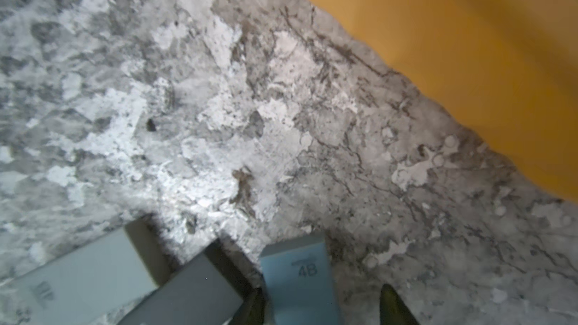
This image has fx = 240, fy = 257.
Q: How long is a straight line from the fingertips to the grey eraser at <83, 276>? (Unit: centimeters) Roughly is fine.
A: 9
